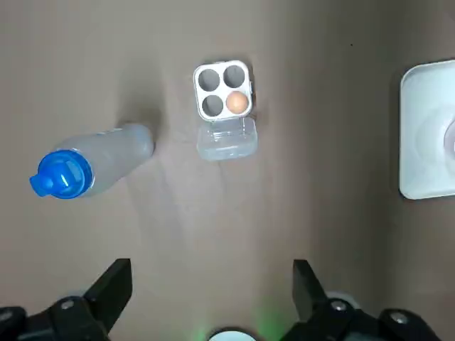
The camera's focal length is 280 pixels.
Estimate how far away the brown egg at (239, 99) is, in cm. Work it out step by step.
True size ≈ 4.0 cm
Edges: (229, 110), (245, 94)
Size in the image = sqrt((245 - 229)^2 + (110 - 94)^2) = 23 px
Distance = focal length * true size / size in the image = 280 * 4.0 / 23 = 48.7 cm
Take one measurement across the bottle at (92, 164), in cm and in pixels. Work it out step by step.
True size ≈ 8.3 cm
Edges: (85, 135), (99, 193)
Size in the image = sqrt((99 - 85)^2 + (193 - 135)^2) = 60 px
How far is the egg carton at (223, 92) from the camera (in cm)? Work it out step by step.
True size ≈ 10.3 cm
Edges: (220, 61), (227, 119)
Size in the image = sqrt((227 - 220)^2 + (119 - 61)^2) = 58 px
Distance = focal length * true size / size in the image = 280 * 10.3 / 58 = 49.7 cm
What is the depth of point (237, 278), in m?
0.646
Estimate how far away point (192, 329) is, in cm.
68.8
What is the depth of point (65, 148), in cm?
34.3
